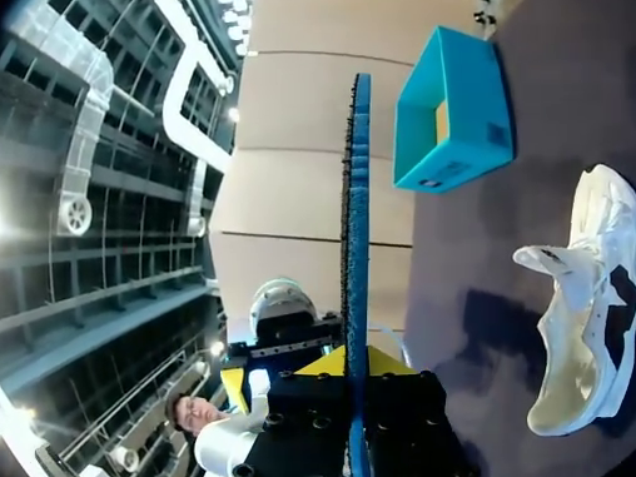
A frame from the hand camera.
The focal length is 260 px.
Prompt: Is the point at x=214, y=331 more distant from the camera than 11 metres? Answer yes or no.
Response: no

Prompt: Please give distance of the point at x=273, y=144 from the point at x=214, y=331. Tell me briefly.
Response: Around 6.55 metres, point to point.

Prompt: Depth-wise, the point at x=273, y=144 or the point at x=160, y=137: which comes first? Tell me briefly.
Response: The point at x=273, y=144, it seems.

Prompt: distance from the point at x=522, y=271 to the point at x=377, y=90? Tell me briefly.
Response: They're about 1.82 metres apart.

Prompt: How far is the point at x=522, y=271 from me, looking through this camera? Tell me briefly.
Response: Around 0.33 metres.

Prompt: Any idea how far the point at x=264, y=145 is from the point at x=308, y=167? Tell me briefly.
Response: Straight line: 0.41 metres.

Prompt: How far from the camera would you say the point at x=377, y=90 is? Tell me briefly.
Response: 1.73 metres.

